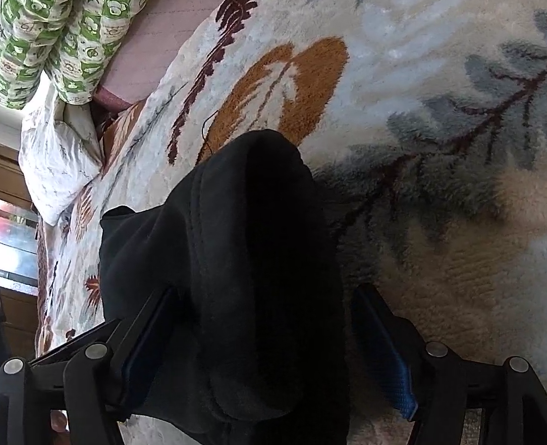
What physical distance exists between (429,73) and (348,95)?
0.147ft

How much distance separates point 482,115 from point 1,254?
1.488m

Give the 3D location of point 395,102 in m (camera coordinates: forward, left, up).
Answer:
(0.124, -0.055, 0.053)

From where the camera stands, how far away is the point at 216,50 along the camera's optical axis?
0.977 ft

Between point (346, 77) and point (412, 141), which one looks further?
point (346, 77)

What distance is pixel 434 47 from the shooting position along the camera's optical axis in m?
0.113

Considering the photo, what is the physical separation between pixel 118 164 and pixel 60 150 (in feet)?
0.558

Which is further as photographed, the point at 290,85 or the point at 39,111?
the point at 39,111

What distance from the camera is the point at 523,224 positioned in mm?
76

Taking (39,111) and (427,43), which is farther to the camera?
(39,111)

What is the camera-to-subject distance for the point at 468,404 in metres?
0.057

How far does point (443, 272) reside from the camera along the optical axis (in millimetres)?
95

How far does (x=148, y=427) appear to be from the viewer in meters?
0.201

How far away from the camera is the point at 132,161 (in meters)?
0.389

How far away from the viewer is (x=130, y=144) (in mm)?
426

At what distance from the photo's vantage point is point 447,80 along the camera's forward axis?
10.6 cm

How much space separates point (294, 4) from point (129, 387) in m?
0.274

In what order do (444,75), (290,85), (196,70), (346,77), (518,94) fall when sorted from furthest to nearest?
(196,70)
(290,85)
(346,77)
(444,75)
(518,94)

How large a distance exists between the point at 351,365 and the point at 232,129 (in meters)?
0.176

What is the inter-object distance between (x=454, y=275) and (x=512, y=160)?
0.147 ft

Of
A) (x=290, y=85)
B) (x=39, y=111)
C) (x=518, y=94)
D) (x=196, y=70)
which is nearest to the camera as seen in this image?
(x=518, y=94)

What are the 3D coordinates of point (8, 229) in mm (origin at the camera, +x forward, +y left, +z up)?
(974, 1129, -46)

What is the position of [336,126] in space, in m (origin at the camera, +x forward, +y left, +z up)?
(0.147, -0.032, 0.048)
